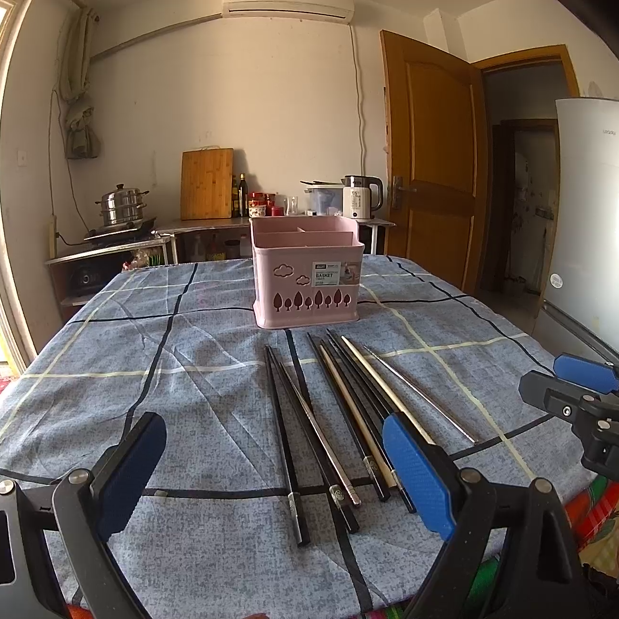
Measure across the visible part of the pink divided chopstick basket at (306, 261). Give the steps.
True span: about 14.3 cm
Edges: (254, 273), (360, 269)
Span in the image = sqrt((360 - 254)^2 + (273 - 269)^2) = 106 px
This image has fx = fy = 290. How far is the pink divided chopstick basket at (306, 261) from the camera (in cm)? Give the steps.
Depth = focal length * true span / span in the image = 290 * 14.3 / 106 = 39.1 cm
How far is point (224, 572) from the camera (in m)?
0.13
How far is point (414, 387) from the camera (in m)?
0.27
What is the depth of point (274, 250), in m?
0.35
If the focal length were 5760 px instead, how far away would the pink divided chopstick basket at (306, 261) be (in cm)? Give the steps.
Depth = focal length * true span / span in the image = 5760 * 14.3 / 106 = 777.1 cm
